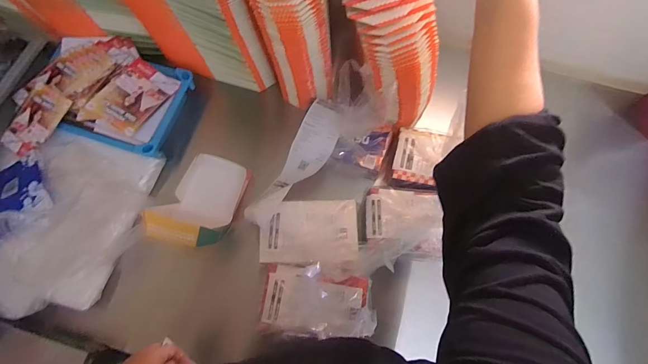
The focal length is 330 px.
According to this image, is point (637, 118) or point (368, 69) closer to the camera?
point (368, 69)

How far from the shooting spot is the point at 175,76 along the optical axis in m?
0.69

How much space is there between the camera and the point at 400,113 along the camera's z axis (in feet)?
2.02

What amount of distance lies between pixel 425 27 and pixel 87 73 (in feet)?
2.20

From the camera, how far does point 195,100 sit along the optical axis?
72.8 centimetres

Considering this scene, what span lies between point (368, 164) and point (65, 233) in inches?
20.68

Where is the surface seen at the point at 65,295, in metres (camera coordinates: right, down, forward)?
(-0.452, 0.199, 0.573)

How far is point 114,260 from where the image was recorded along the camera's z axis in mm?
603

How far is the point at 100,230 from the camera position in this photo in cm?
57.3

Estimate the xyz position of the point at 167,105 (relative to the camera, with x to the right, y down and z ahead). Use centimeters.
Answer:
(-31.9, -15.5, 66.8)

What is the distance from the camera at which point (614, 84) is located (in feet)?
2.50

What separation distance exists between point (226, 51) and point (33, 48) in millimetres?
421

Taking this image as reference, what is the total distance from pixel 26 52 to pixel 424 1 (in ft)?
2.60

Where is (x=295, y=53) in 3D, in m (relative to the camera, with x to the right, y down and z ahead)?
(-0.048, -0.218, 0.557)

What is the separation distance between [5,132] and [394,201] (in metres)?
0.78

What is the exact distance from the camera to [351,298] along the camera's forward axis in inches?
21.11

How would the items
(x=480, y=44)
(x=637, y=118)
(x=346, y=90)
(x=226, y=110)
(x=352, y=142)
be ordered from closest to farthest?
(x=480, y=44) < (x=346, y=90) < (x=352, y=142) < (x=637, y=118) < (x=226, y=110)

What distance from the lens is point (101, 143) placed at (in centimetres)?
65.4

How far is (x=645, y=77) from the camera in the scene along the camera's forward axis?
2.334 feet

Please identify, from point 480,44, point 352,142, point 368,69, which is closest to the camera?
point 480,44

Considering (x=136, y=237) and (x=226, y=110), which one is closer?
(x=136, y=237)

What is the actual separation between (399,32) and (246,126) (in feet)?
2.38

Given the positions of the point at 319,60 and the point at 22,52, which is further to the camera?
the point at 22,52
